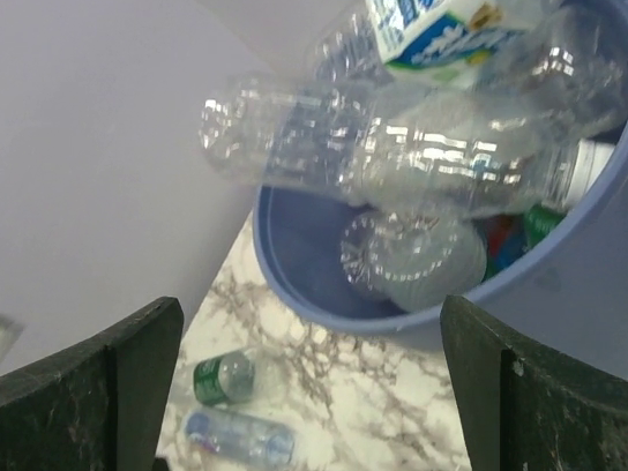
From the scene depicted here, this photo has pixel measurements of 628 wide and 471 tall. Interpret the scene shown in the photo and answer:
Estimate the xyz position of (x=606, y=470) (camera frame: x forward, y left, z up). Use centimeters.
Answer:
(6.0, -3.7, -2.9)

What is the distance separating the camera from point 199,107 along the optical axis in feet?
2.78

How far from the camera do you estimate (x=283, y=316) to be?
0.70m

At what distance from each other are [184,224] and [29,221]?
232 millimetres

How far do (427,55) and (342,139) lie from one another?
65mm

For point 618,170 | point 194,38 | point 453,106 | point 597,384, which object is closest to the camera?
point 597,384

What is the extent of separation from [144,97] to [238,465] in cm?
55.8

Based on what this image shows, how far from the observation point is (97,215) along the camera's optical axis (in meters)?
0.78

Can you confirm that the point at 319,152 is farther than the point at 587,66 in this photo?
Yes

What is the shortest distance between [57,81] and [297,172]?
1.892 feet

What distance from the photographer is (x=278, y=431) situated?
1.962 ft

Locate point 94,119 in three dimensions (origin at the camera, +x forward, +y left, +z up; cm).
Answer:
(75.2, 32.5, 17.2)

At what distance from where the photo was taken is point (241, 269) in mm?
823

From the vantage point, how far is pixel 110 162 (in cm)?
77.6

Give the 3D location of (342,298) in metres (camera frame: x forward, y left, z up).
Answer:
(0.336, -0.019, -0.042)

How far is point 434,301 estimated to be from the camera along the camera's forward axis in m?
0.26

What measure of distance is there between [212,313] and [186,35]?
1.485ft

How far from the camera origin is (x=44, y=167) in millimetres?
722

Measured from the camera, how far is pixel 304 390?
2.014 feet

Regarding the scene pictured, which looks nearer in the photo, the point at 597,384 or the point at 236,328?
the point at 597,384

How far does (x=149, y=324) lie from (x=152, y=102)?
2.453ft

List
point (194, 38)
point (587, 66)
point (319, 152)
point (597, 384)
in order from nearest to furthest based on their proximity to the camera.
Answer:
point (597, 384) < point (587, 66) < point (319, 152) < point (194, 38)

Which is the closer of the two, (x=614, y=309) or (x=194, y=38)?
(x=614, y=309)
